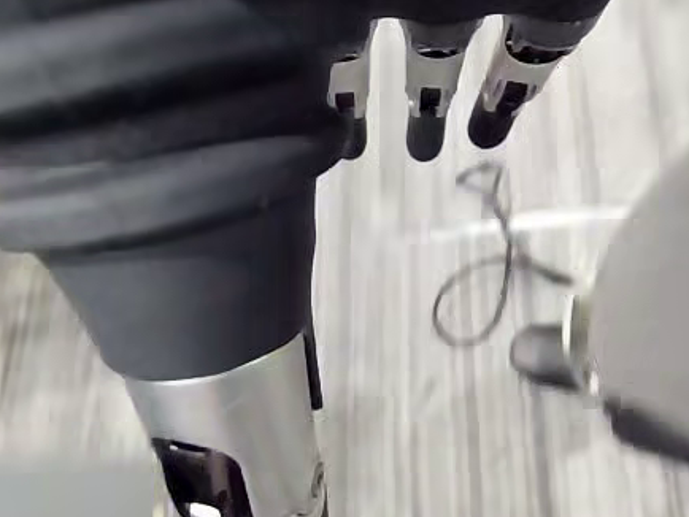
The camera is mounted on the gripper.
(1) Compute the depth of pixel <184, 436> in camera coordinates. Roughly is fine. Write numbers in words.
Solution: Seven centimetres.
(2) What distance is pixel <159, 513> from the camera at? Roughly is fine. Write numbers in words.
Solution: Forty-seven centimetres.
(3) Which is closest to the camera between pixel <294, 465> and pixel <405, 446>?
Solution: Pixel <294, 465>.
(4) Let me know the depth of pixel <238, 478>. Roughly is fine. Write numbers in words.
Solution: Eight centimetres.
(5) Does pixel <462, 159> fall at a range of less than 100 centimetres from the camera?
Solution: Yes.
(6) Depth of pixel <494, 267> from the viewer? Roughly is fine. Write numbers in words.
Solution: Fifty-eight centimetres.
